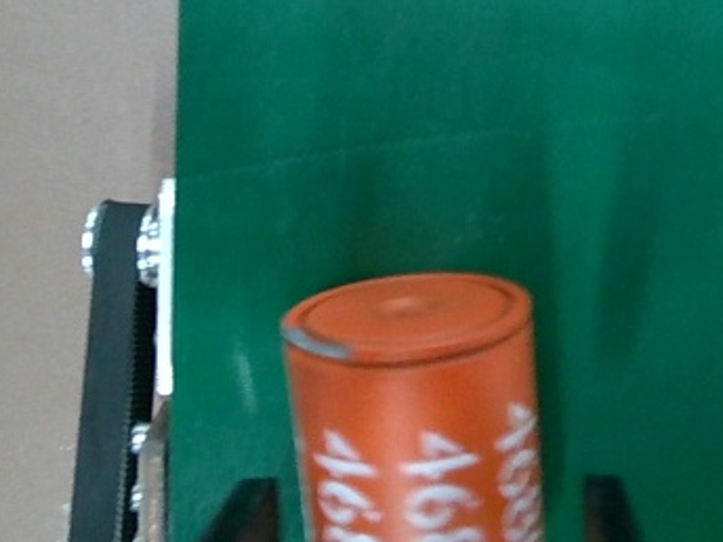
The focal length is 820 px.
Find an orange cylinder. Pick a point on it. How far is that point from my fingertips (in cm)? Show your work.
Where the fingertips would meet: at (432, 516), depth ≈ 16.4 cm
Orange cylinder: at (415, 393), depth ≈ 12.7 cm
Forward = object depth - fingertip depth = 12.7 - 16.4 = -3.7 cm
Right of the fingertips ≈ 0.0 cm
Down from the fingertips ≈ -3.3 cm
Total distance = sqrt(forward^2 + right^2 + down^2) = sqrt((-3.7)^2 + 0.0^2 + (-3.3)^2) = 5.0 cm
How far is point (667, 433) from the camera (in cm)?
18.6
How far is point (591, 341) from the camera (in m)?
0.18
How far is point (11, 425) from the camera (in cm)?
24.1
